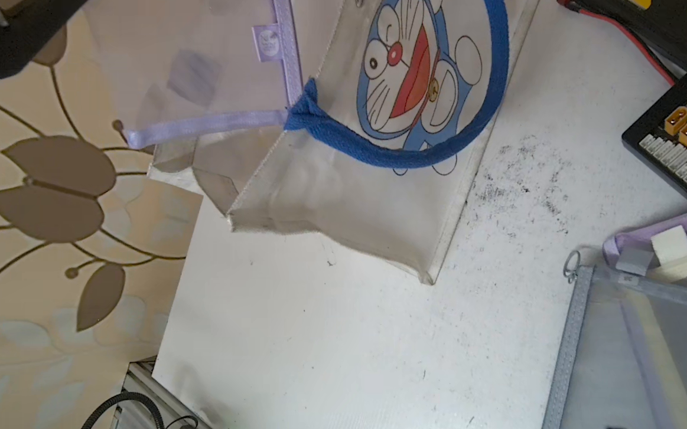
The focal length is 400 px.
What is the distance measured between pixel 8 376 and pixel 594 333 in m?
0.824

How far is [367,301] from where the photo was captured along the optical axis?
0.463 meters

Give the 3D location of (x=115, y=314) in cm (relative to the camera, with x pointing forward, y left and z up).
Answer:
(77.2, 40.7, -17.2)

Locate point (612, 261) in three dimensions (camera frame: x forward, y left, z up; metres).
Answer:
(0.299, -0.222, -0.036)

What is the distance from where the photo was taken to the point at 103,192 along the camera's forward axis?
72.5cm

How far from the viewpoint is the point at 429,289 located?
1.348ft

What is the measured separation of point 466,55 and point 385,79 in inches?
4.71

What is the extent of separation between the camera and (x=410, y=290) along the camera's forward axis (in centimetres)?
42.6

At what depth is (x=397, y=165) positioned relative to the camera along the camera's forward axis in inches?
11.35

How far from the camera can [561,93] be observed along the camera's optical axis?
0.364 m

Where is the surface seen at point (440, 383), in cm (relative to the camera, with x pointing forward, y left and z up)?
(37.8, -9.9, -15.7)

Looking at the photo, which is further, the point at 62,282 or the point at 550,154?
the point at 62,282

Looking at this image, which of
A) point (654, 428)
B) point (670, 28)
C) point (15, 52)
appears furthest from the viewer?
point (670, 28)

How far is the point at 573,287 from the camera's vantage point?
320 mm

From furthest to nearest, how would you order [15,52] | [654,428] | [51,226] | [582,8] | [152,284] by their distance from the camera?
[152,284]
[51,226]
[582,8]
[654,428]
[15,52]

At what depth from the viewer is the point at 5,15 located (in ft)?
0.735

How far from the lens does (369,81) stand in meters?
0.292

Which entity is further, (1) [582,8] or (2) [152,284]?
(2) [152,284]

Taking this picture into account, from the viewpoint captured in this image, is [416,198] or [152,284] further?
[152,284]

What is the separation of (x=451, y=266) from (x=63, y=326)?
66.6 centimetres

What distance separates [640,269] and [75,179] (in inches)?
30.57

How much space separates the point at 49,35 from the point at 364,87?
0.587 feet

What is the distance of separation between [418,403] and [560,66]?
343 millimetres
